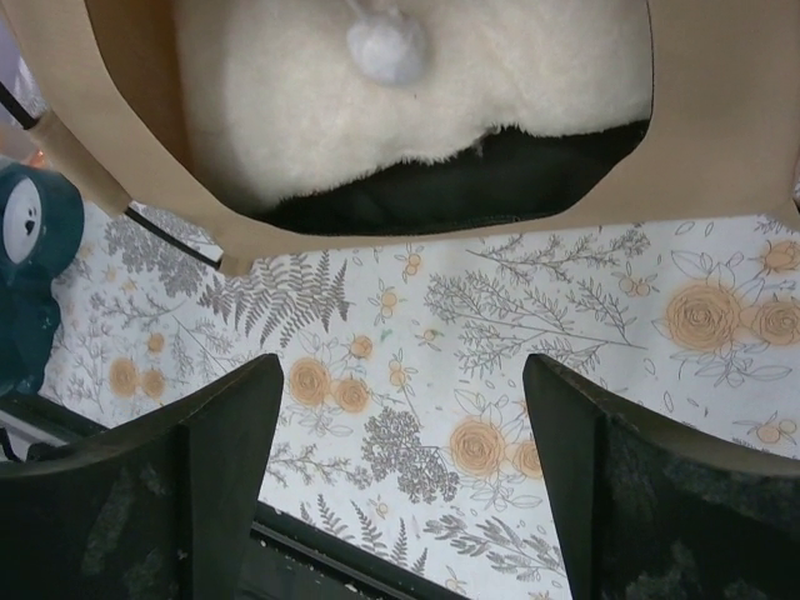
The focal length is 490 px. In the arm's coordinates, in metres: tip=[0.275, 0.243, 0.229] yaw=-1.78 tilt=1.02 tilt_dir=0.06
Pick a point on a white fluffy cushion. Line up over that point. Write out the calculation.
White fluffy cushion: pixel (526, 88)
Where the gripper would land: (523, 359)
Error right in the picture ≈ 0.021 m
Error up in the picture ≈ 0.150 m
Picture right, in the arm's axes = (cos(yaw), sin(yaw)) = (cos(-1.78), sin(-1.78)) = (-0.208, -0.978)
Picture up, in the arm's axes = (-sin(yaw), cos(yaw)) = (0.978, -0.208)
Move = error right · picture right + error up · picture up = 0.021 · (-0.208, -0.978) + 0.150 · (0.978, -0.208) = (0.142, -0.052) m
Goal = tip + move = (0.275, 0.243) + (0.142, -0.052) = (0.417, 0.191) m
Distance to move = √(0.142² + (-0.052)²) = 0.151 m
Lined up before moving (within 0.02 m)? 0.151 ≥ 0.02, so no
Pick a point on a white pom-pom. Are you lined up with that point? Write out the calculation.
White pom-pom: pixel (389, 46)
Where the gripper would land: (523, 359)
Error right in the picture ≈ -0.032 m
Error up in the picture ≈ 0.150 m
Picture right, in the arm's axes = (cos(yaw), sin(yaw)) = (cos(-1.78), sin(-1.78)) = (-0.208, -0.978)
Picture up, in the arm's axes = (-sin(yaw), cos(yaw)) = (0.978, -0.208)
Move = error right · picture right + error up · picture up = -0.032 · (-0.208, -0.978) + 0.150 · (0.978, -0.208) = (0.153, 0.000) m
Goal = tip + move = (0.275, 0.243) + (0.153, 0.000) = (0.428, 0.243) m
Distance to move = √(0.153² + 0.000²) = 0.153 m
Lined up (within 0.02 m)? 0.153 ≥ 0.02, so no
